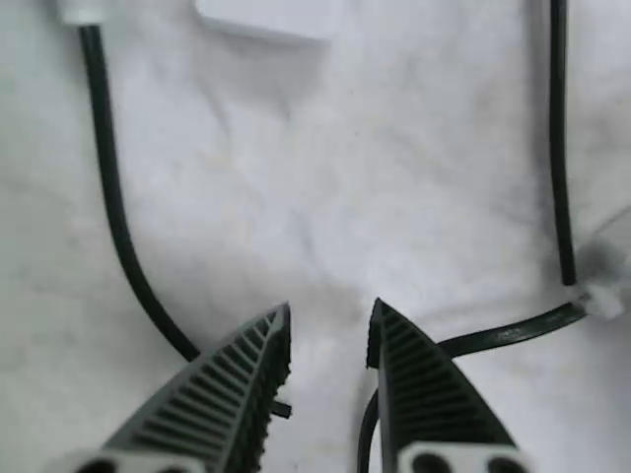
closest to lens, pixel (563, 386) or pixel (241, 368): Pixel (241, 368).
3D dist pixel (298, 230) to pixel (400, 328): 1.5in.
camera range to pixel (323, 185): 4.6in.
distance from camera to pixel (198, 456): 3.0in.
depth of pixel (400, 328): 4.2in.
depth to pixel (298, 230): 4.8in.
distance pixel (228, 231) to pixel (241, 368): 1.5in.
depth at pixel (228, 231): 4.8in.
